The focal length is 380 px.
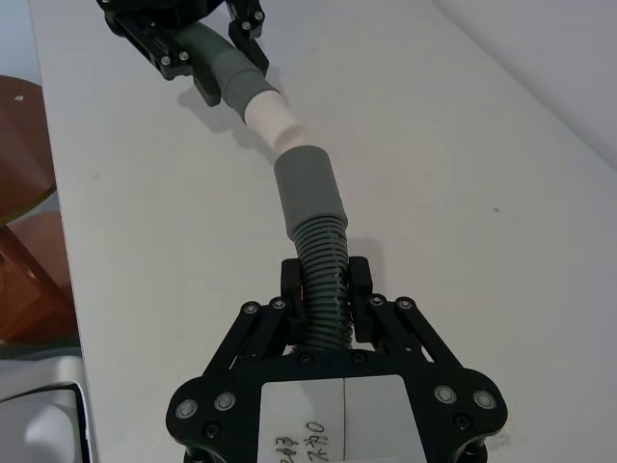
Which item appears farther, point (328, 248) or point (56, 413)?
point (56, 413)

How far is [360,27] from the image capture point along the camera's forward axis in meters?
0.41

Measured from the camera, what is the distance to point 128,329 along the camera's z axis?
0.774 feet

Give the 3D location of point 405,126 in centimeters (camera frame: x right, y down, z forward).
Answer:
(8.5, -9.4, 33.9)

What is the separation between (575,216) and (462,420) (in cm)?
26.5

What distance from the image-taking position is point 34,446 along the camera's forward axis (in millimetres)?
423

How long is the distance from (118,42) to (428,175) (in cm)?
33.5

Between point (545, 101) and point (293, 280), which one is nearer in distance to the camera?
point (293, 280)

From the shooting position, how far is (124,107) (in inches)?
13.25

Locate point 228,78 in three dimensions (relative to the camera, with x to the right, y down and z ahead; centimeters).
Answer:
(-4.3, -8.0, 19.8)

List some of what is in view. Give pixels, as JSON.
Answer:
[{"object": "brown round seat", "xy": [24, 222]}]

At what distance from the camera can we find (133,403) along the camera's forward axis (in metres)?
0.21

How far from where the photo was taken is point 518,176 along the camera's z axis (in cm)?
31.5

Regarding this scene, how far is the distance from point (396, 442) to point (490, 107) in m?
0.35

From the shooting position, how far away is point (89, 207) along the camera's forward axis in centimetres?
28.2

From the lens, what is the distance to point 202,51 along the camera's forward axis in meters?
0.20

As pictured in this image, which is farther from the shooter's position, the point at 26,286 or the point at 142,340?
the point at 26,286
